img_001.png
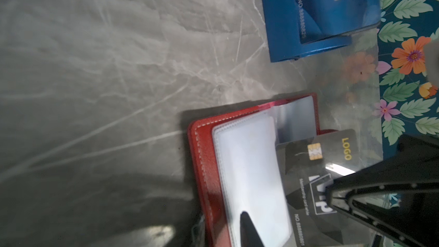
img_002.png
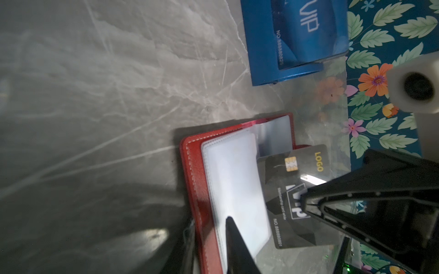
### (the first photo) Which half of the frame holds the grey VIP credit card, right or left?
Right.

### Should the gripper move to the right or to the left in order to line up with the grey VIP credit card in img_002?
Right.

